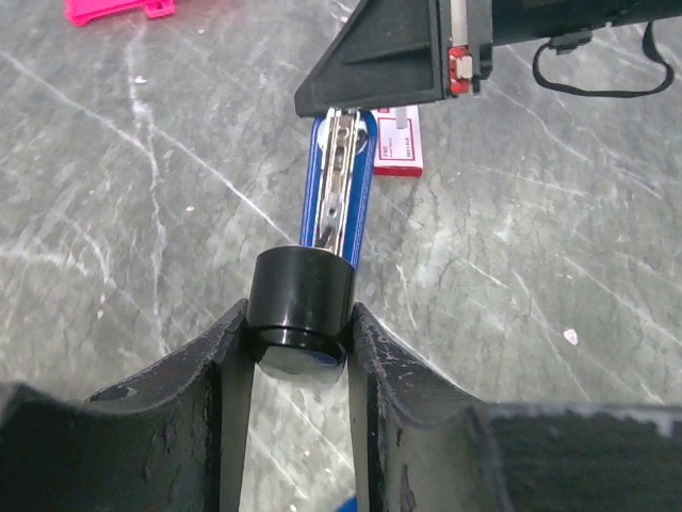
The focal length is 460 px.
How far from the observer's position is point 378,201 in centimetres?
34.1

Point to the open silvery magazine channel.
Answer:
(338, 187)

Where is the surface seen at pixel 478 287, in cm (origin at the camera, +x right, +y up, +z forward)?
(9.3, -2.1, 31.4)

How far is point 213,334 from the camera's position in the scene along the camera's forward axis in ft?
0.360

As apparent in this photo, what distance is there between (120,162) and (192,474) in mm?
325

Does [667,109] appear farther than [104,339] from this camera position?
Yes

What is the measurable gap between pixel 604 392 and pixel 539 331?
0.051 m

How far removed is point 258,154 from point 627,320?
28.4cm

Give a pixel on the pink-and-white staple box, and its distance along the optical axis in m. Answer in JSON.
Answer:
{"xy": [398, 141], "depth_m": 0.354}

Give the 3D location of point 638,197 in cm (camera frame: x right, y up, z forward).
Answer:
(22.6, 4.4, 35.7)

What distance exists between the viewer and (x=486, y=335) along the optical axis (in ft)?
0.982

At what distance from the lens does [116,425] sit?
0.046 meters

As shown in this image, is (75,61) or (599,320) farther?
(75,61)

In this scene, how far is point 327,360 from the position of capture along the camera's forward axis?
122mm

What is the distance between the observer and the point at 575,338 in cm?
30.2

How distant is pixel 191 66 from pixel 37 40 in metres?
0.144

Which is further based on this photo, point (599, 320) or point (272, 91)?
point (272, 91)

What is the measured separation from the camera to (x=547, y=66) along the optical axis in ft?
1.367

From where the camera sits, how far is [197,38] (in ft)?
1.340
